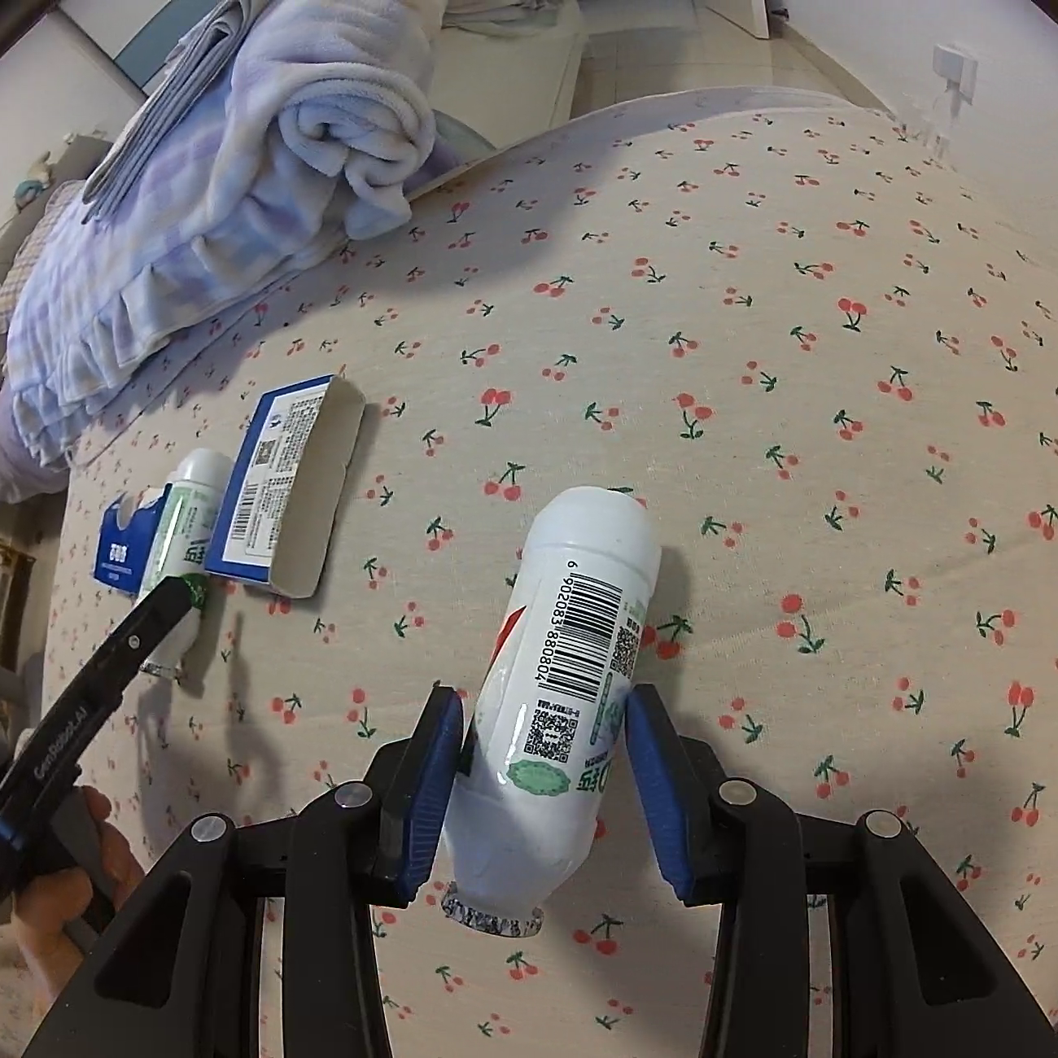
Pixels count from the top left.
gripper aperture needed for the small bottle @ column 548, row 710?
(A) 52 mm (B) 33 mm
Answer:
B
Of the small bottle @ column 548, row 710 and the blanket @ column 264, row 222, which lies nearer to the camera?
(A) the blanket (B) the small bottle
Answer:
B
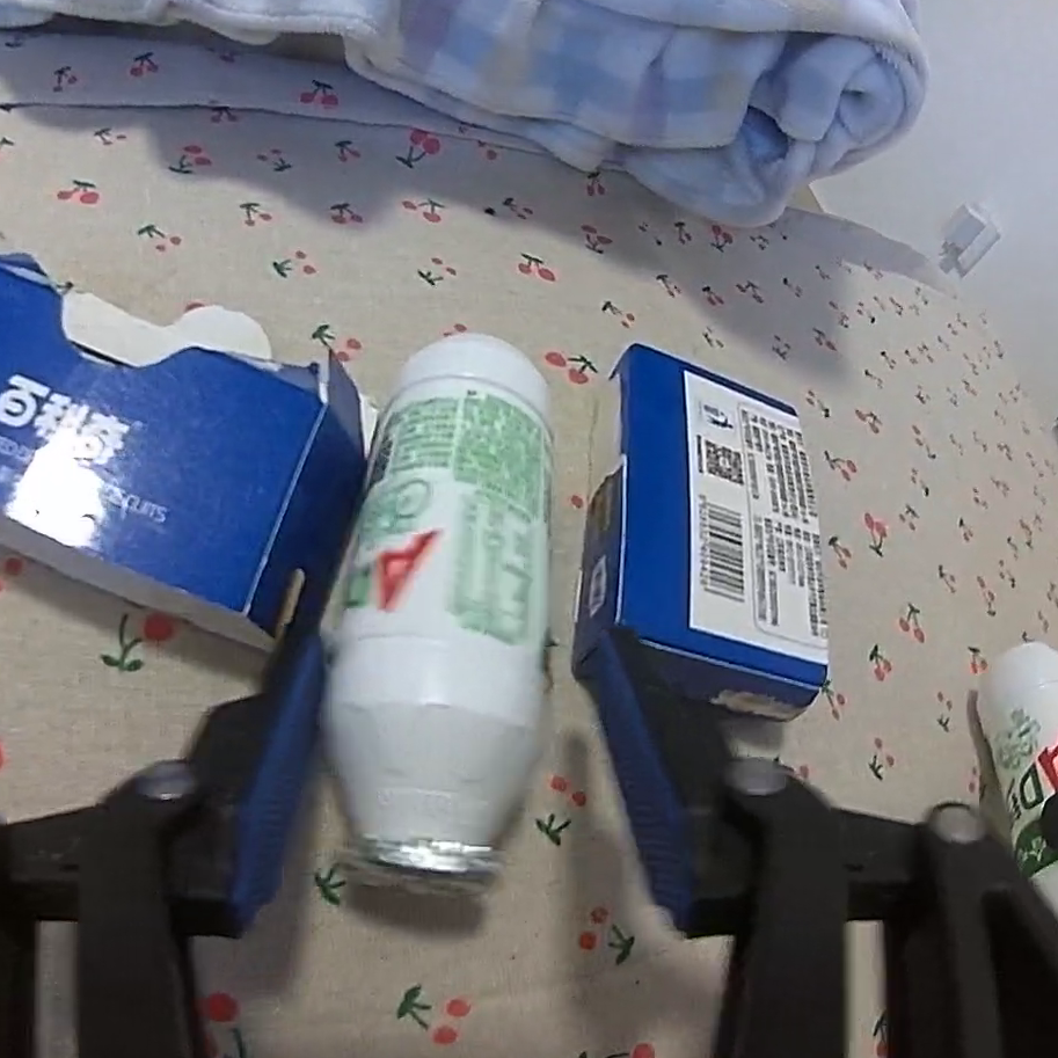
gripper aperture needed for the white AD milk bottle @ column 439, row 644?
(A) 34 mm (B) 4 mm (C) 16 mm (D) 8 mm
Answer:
A
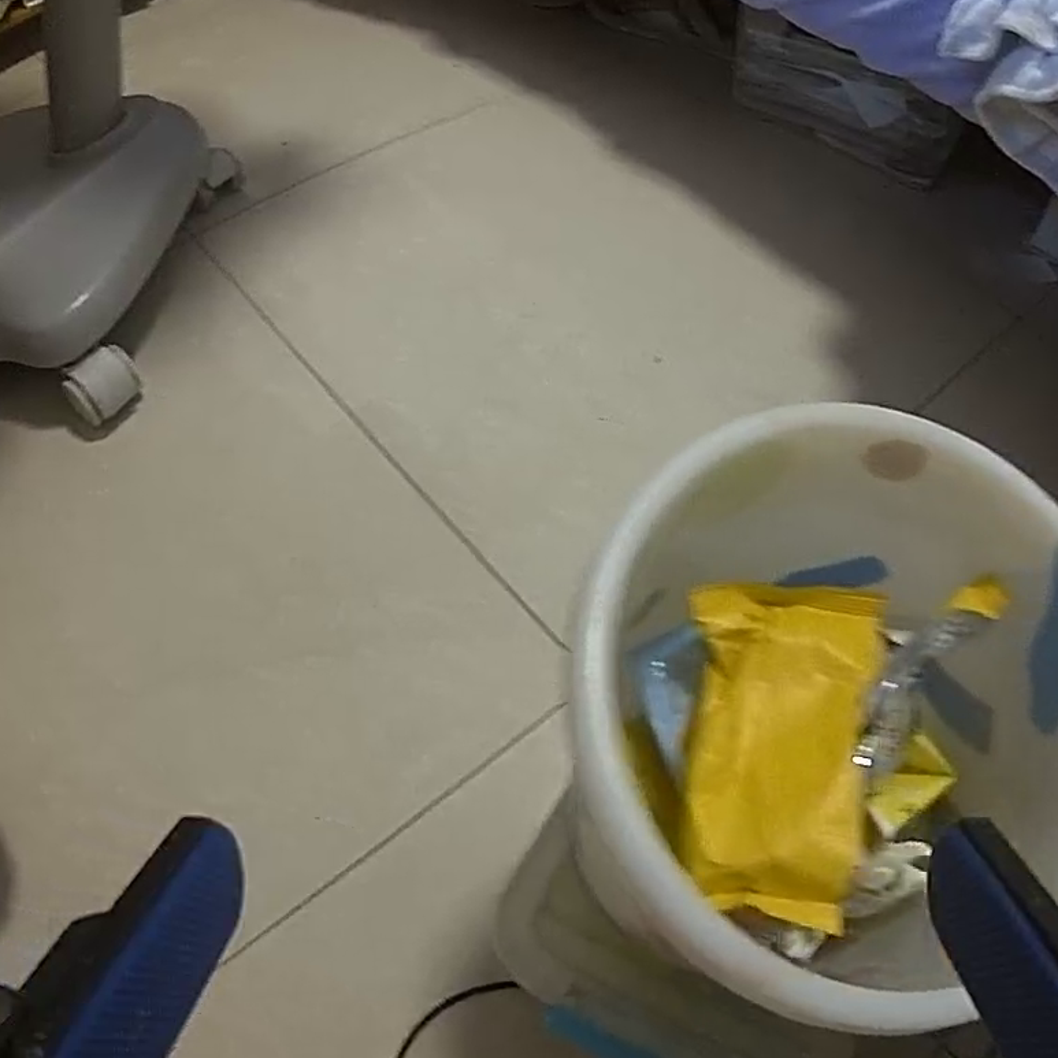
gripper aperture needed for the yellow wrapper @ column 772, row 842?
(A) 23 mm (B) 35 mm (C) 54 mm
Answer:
C
